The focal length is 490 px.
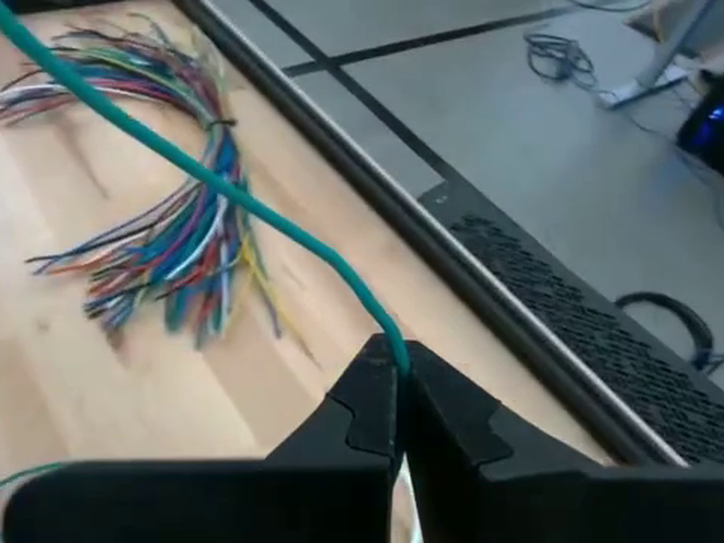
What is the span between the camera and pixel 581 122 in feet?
6.704

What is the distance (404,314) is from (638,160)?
1.964 metres

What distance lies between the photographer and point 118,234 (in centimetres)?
35.3

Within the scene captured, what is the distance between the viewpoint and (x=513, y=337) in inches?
13.80

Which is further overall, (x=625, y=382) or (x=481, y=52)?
(x=481, y=52)

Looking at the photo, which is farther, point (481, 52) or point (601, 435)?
point (481, 52)

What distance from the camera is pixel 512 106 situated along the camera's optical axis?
2.022 meters

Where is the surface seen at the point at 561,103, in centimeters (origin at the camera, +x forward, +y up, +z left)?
(211.2, 72.3, -85.8)

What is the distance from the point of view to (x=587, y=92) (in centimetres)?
221.8

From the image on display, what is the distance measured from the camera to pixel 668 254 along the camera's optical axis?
1630 millimetres

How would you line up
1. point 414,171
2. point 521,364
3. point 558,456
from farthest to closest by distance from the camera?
point 414,171, point 521,364, point 558,456

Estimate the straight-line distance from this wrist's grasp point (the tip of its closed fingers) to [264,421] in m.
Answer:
0.208

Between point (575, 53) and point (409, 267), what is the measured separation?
2494 millimetres

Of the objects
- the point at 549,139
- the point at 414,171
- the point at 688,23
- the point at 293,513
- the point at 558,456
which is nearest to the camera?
the point at 293,513

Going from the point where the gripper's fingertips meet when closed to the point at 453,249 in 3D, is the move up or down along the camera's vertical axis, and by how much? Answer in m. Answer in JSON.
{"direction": "up", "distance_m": 0.036}

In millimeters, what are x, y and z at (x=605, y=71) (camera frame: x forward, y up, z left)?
(2376, 967, -1178)

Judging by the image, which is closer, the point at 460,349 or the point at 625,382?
the point at 460,349

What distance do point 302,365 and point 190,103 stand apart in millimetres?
274

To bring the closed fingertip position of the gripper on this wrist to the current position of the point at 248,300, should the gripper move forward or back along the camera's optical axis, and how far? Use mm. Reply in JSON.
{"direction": "forward", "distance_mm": 232}

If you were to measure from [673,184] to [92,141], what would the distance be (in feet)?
6.753

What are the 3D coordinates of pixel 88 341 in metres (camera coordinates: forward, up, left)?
(0.302, -0.044, 0.172)

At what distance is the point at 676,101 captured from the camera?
231.4cm

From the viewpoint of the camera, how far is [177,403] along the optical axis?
0.949 feet

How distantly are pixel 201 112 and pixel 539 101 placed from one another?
1.966 metres

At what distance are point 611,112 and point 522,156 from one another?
64.1 cm

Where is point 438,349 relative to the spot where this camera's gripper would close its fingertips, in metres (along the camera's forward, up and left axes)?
(0.238, -0.036, -0.045)

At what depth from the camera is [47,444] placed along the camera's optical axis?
26.2 centimetres
